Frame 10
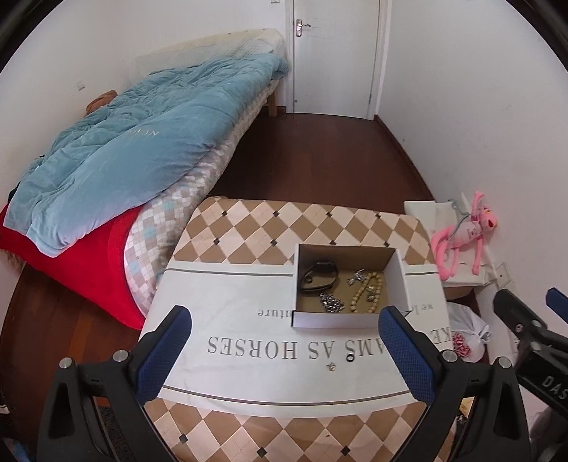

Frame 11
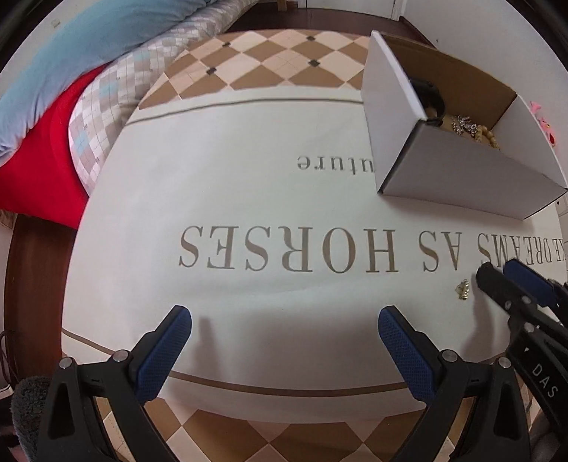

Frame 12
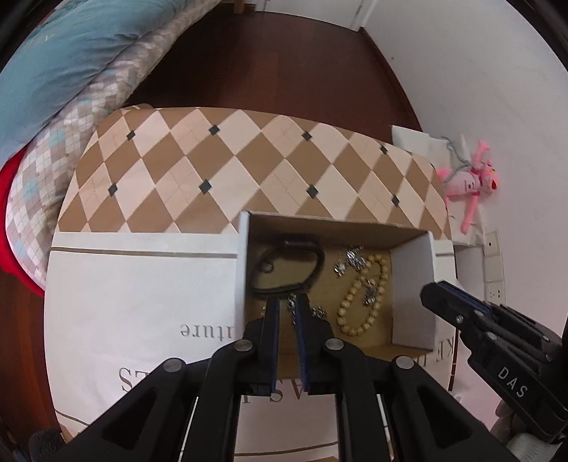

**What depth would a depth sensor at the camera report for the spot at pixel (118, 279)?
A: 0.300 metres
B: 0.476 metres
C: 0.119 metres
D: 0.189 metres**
D

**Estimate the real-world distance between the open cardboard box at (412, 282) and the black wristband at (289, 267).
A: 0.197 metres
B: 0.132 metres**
B

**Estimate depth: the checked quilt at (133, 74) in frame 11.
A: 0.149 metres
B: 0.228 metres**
B

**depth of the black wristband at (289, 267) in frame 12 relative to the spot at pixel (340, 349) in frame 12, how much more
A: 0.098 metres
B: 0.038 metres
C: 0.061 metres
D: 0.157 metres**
D

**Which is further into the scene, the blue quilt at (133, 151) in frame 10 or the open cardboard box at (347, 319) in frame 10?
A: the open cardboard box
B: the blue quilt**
B

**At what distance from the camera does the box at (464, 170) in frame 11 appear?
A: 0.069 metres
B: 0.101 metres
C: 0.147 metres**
B

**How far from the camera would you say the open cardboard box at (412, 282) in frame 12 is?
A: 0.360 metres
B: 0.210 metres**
B

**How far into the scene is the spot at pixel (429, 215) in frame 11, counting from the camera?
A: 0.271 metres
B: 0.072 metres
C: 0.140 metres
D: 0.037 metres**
C

